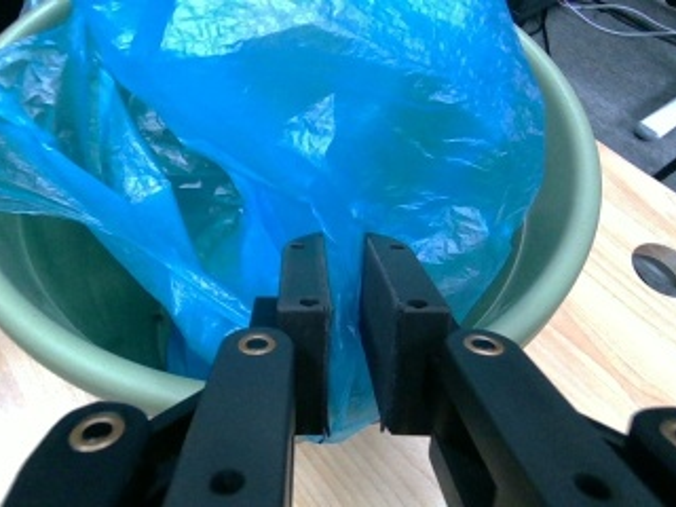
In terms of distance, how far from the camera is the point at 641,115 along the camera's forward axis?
1465 mm

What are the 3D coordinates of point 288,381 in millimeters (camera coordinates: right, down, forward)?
(-7, 18, 63)

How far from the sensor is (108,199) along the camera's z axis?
0.12m

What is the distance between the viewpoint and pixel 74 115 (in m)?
0.13

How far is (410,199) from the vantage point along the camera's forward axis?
131 mm

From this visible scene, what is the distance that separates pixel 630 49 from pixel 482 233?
1.91 meters

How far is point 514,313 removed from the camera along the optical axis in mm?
116

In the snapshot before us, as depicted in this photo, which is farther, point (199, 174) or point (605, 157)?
point (605, 157)

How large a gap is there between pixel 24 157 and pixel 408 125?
4.13 inches

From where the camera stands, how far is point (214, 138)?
0.12 metres

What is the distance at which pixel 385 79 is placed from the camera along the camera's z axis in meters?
0.13

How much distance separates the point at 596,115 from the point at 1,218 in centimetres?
162.7

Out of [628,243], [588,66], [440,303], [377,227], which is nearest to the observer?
[440,303]

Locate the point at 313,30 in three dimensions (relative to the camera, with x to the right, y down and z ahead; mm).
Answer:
(-7, -63, 128)

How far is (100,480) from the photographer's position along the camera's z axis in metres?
0.05

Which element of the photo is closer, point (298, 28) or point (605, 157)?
point (298, 28)

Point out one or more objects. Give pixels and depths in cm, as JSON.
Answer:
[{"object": "bag", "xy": [292, 127], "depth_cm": 12.6}, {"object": "bin", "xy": [569, 191], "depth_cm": 15.8}]

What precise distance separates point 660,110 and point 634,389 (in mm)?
1416
